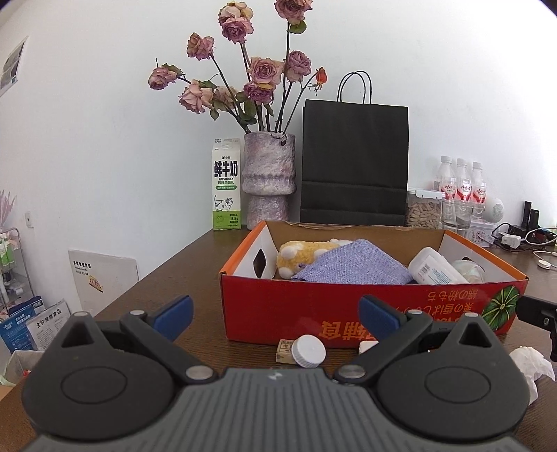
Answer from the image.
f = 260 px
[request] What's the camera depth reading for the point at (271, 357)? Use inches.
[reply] About 8.3 inches from the camera.
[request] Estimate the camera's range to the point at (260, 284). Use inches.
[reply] Estimated at 8.2 inches.
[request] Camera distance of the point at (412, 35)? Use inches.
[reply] It's roughly 21.2 inches from the lens.
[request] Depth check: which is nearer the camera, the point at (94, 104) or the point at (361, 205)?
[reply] The point at (361, 205) is in front.
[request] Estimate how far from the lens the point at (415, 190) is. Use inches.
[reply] Approximately 22.3 inches.
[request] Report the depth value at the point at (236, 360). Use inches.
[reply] The depth is 8.2 inches.
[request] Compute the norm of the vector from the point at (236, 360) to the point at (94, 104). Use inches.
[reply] Around 40.2 inches.
